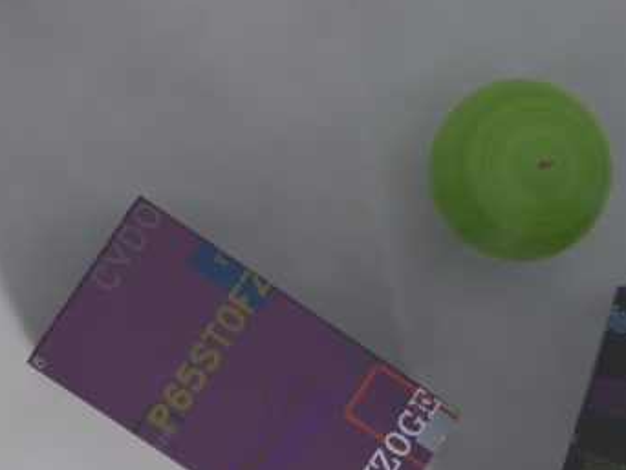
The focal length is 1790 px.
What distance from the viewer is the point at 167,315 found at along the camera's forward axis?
0.547 meters

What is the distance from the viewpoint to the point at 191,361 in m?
0.547

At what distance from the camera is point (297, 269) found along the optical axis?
2.079 ft

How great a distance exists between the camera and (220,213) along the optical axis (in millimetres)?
630

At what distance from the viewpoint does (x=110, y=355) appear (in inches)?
21.43
